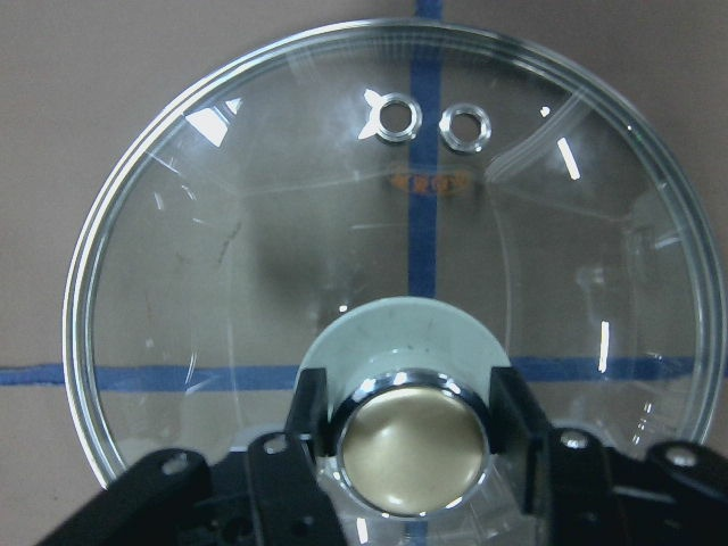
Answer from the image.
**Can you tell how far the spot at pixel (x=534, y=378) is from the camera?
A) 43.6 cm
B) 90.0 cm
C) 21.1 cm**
C

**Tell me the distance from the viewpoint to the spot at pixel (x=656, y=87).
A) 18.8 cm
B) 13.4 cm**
A

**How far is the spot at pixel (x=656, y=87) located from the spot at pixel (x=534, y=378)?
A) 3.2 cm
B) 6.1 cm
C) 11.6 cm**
C

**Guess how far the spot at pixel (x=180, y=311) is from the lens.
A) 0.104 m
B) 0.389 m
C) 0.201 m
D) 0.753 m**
C

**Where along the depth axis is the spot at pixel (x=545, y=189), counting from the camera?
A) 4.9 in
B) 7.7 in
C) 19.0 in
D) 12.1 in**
B

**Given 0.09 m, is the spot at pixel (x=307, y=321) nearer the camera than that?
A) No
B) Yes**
A

